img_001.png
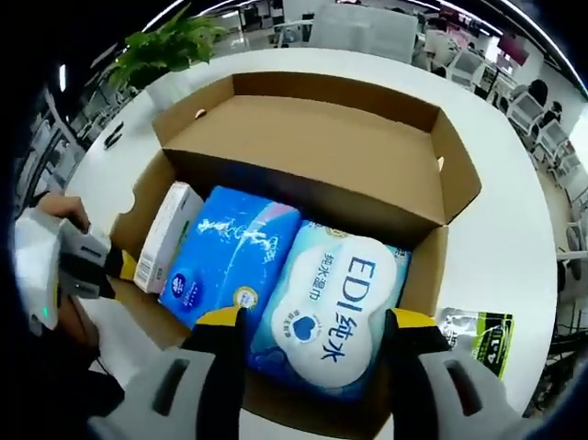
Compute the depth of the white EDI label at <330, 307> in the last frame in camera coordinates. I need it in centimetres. About 11.8 cm.
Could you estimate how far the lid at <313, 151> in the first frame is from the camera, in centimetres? About 14.5 cm.
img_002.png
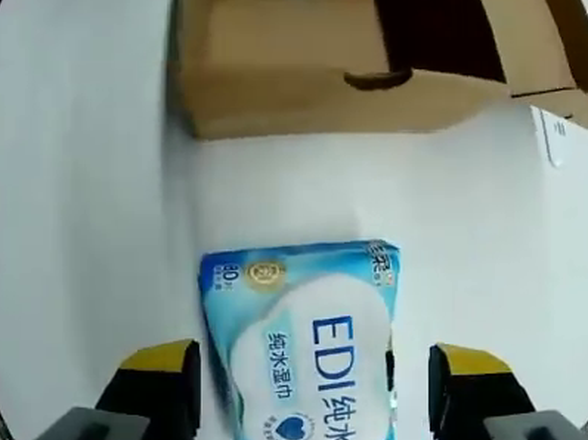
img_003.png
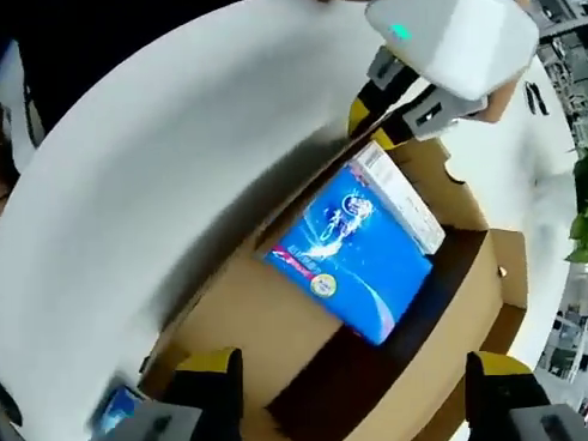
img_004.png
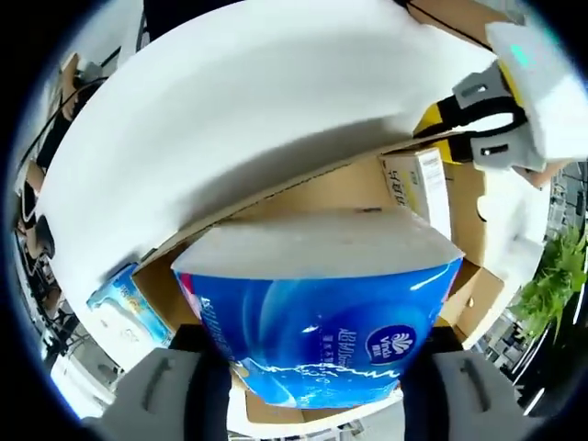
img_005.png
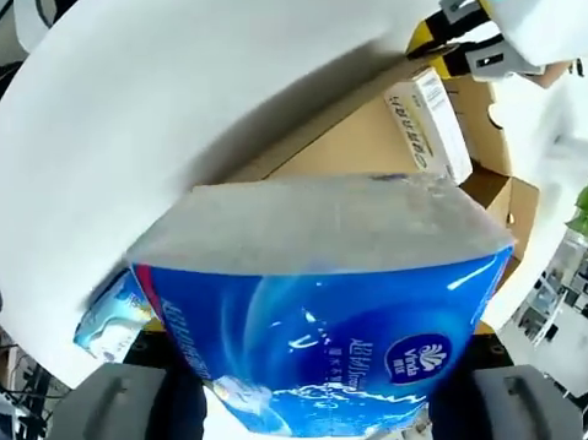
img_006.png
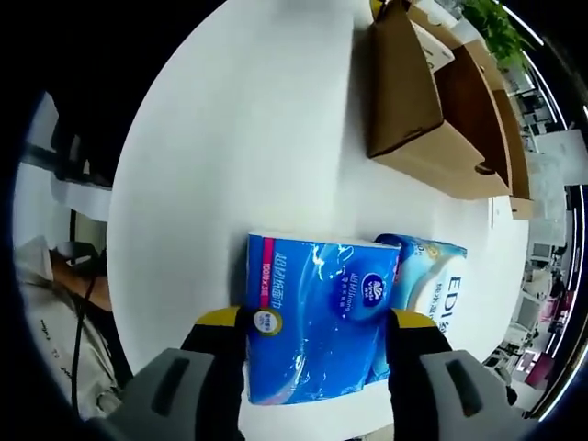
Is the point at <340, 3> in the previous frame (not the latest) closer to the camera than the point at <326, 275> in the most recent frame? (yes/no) No.
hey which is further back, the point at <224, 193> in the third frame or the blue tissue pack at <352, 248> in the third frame The point at <224, 193> in the third frame.
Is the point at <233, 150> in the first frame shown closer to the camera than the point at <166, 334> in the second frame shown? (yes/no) Yes.
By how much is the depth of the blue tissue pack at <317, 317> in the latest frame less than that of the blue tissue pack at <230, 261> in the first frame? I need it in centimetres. 3.9 cm.
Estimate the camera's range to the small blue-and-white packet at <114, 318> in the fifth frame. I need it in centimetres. About 17.6 cm.
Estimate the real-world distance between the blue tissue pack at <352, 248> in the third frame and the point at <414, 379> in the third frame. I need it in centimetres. About 13.0 cm.
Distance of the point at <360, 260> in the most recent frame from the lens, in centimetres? About 10.7 cm.
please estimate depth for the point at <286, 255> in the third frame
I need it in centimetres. About 17.7 cm.
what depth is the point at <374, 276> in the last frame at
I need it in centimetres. About 10.9 cm.
